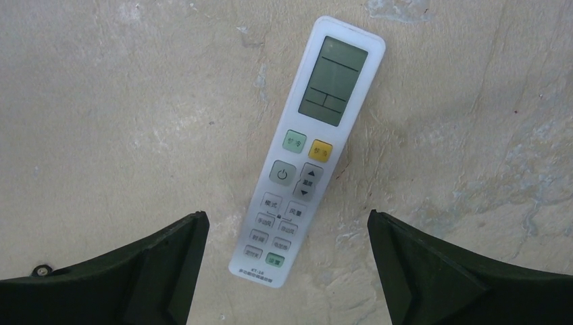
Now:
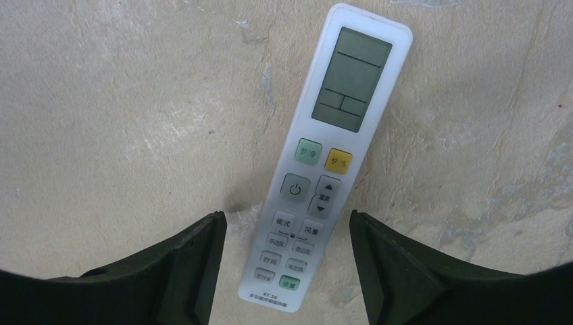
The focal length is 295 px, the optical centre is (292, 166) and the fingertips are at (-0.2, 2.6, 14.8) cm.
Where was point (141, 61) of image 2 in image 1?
[153, 58]
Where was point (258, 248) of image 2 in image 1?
[248, 227]
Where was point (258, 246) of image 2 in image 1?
[248, 224]
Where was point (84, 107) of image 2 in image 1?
[100, 97]
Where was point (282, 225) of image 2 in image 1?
[270, 206]
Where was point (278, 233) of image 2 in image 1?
[266, 214]
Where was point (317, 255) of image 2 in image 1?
[300, 235]
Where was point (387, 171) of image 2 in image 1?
[365, 164]
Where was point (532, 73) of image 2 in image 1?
[492, 82]
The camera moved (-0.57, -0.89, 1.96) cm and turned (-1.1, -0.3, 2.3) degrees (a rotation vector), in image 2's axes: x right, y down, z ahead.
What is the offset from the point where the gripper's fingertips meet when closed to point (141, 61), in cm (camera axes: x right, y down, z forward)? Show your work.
Match in image 1: (153, 58)
Lens distortion: small
Without the rotation = (153, 58) rotated by (1.1, 0.3, -2.3) degrees = (150, 57)
Parallax in x = 150 − 141 = 9 px, too small to triangulate
Depth ≈ 13.7 cm
Right of the camera = (x − centre x) × depth / focal length = (141 − 292) × 13.7 / 295 = -7.0 cm
Down from the camera = (y − centre y) × depth / focal length = (61 − 166) × 13.7 / 295 = -4.9 cm
From the fingertips = (right, down, depth) − fingertips = (-7.0, -4.9, 13.7) − (-0.2, 2.6, 14.8) = (-6.8, -7.5, -1.1) cm
Is that point where the fingertips would close? no
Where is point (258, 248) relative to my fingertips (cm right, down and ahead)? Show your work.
Match in image 1: (248, 227)
Lens distortion: small
Without the rotation = (248, 227) rotated by (1.1, 0.3, -2.3) degrees = (252, 223)
Parallax in y = 223 − 248 = -25 px
Pixels from centre = 223 − 166 = 57 px
Depth = (focal length × move down − pixels from centre × move ahead) / parallax = (295 × (-0.89) − 57 × 1.96) / (-25) = (-262.55 − 111.72) / (-25) = -374.27 / (-25) = 15.0 cm
Right of the camera = (x − centre x) × depth / focal length = (258 − 292) × 15.0 / 295 = -1.7 cm
Down from the camera = (y − centre y) × depth / focal length = (248 − 166) × 15.0 / 295 = 4.2 cm
From the fingertips = (right, down, depth) − fingertips = (-1.7, 4.2, 15.0) − (-0.2, 2.6, 14.8) = (-1.5, 1.6, 0.2) cm
Is that point where the fingertips would close? maybe
